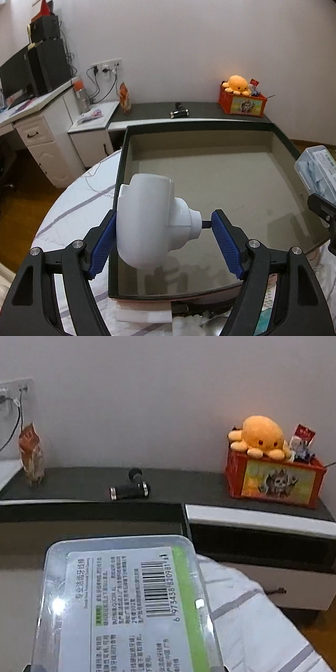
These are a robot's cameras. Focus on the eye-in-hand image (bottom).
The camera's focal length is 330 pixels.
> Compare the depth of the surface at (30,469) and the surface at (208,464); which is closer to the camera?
The surface at (30,469).
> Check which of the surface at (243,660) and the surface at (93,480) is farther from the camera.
The surface at (93,480).
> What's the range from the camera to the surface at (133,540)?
0.122 meters.
